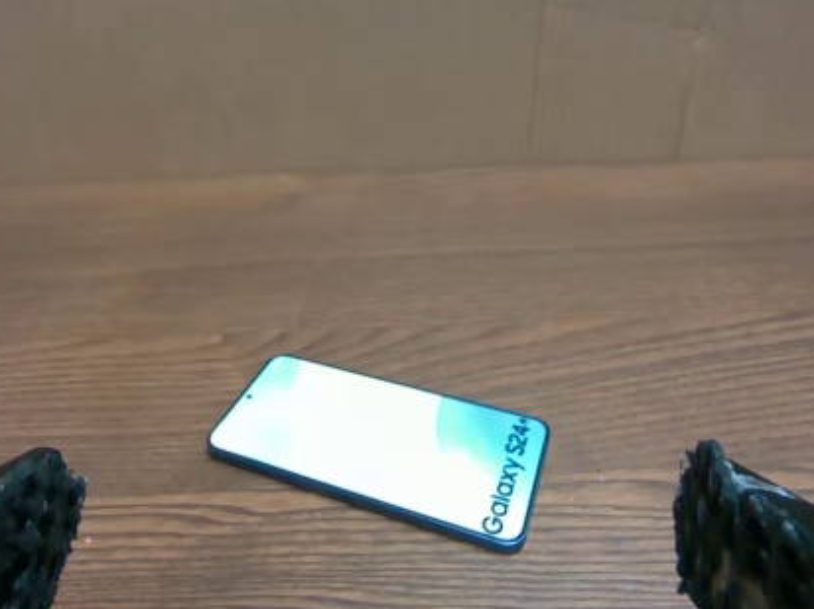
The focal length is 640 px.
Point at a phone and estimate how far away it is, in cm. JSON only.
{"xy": [430, 456], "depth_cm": 29.9}
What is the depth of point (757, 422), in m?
0.325
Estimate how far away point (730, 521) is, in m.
0.085
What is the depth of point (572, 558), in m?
0.263
